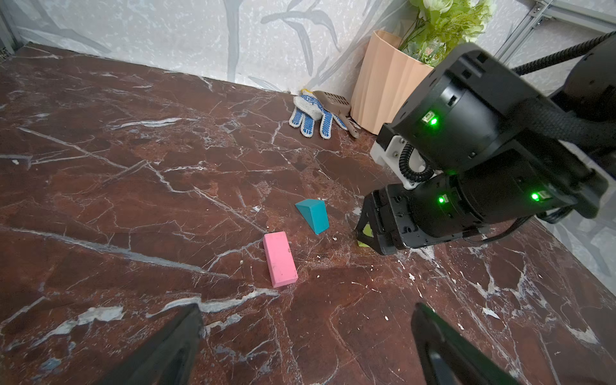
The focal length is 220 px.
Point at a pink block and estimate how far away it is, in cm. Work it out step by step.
Location: (279, 258)
Opposite edges: (266, 262), (292, 255)
Size in pixels = √((292 - 266)² + (262 - 255)²) = 27 px
Physical size ≈ 3.2 cm
Distance from the camera = focal length × physical size / size in pixels = 220 × 3.2 / 27 = 26.1 cm
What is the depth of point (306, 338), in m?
0.23
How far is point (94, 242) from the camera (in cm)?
22.8
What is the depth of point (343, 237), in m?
0.34
